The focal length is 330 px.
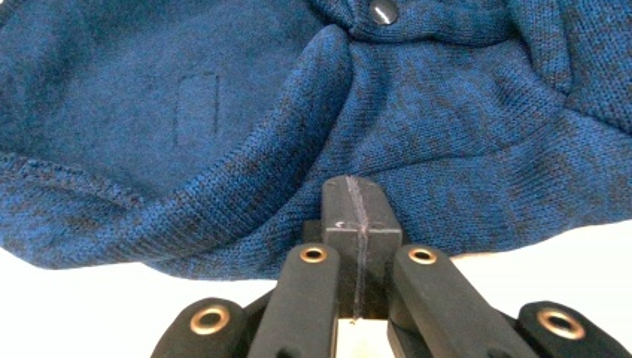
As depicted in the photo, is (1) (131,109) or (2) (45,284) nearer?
(2) (45,284)

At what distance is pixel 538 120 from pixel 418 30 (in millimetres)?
62

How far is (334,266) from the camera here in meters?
0.067

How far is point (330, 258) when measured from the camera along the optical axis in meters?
0.069

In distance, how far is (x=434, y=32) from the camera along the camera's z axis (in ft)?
0.466

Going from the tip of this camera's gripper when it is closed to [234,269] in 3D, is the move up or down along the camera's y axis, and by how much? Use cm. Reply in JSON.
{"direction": "down", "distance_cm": 1.9}

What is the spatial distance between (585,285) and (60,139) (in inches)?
7.96

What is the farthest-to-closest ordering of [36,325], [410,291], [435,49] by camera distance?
[435,49] > [36,325] > [410,291]

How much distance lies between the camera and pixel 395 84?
0.139 meters

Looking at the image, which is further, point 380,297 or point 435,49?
point 435,49

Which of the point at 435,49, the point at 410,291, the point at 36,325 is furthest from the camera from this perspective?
the point at 435,49

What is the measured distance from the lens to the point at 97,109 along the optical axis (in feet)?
0.479

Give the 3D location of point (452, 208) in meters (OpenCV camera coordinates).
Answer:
(0.049, 0.011, 0.117)

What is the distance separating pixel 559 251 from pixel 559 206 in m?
0.016

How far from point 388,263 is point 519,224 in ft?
0.220

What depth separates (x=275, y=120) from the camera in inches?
3.84

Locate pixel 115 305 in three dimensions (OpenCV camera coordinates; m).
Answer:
(-0.070, 0.044, 0.112)

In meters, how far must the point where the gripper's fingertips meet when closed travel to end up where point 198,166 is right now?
0.051

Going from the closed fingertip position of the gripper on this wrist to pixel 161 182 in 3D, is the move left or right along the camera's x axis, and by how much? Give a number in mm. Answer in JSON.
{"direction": "left", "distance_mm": 61}

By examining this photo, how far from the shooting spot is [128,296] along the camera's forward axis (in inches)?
4.45

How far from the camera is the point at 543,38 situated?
130 millimetres

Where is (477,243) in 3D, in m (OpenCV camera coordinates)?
(0.056, 0.022, 0.111)

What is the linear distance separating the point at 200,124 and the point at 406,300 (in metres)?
0.110

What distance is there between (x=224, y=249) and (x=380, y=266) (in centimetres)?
4.5

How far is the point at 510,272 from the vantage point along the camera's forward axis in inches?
4.29

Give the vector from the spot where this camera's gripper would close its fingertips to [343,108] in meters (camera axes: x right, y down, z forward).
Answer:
(0.003, -0.035, 0.021)
